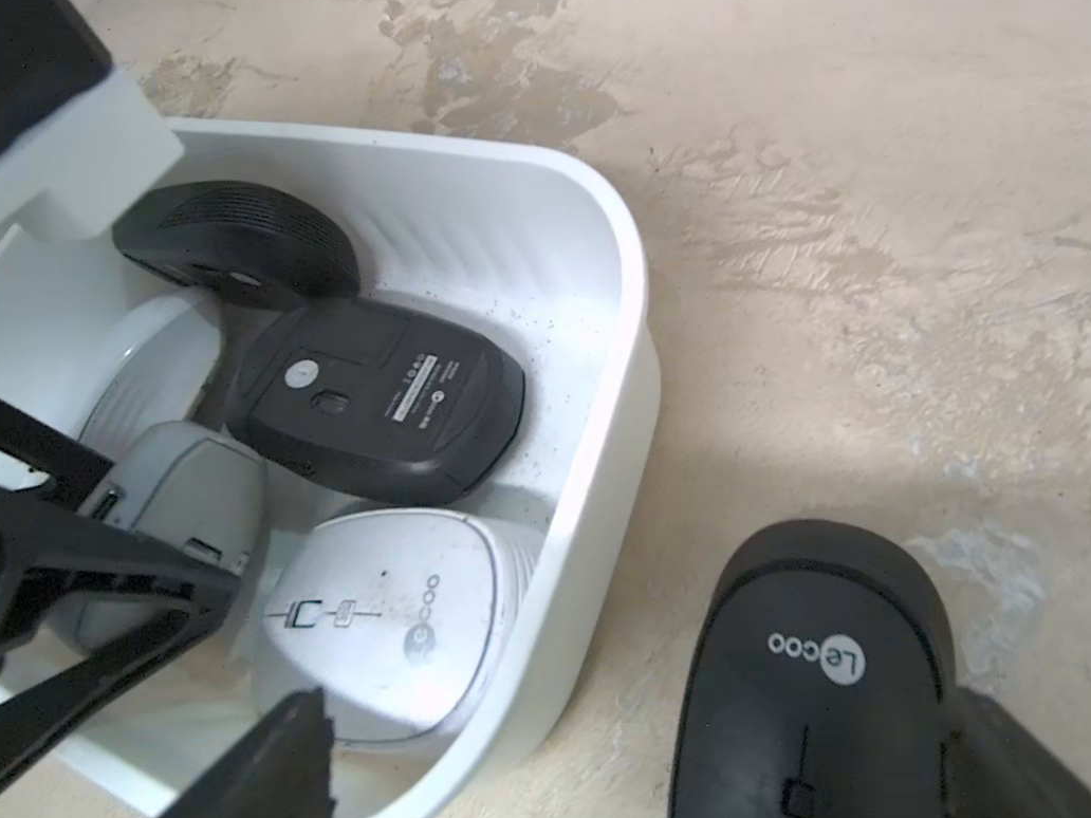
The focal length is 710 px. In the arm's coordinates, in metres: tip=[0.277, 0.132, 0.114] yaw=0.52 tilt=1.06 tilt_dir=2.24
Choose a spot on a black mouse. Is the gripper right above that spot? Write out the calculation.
Black mouse: pixel (809, 751)
Going straight down, the gripper lands at: (727, 777)
Error right in the image ≈ 0.018 m
Error up in the image ≈ 0.005 m
Image right, in the arm's axes = (cos(yaw), sin(yaw)) = (cos(0.52), sin(0.52)) = (0.868, 0.497)
Image up, in the arm's axes = (-sin(yaw), cos(yaw)) = (-0.497, 0.868)
Move = error right · image right + error up · image up = 0.018 · (0.868, 0.497) + 0.005 · (-0.497, 0.868) = (0.013, 0.013) m
Goal = tip + move = (0.277, 0.132) + (0.013, 0.013) = (0.290, 0.145) m
Distance to move = √(0.013² + 0.013²) = 0.018 m
Lined up (within 0.02 m)? 0.018 < 0.02, so yes
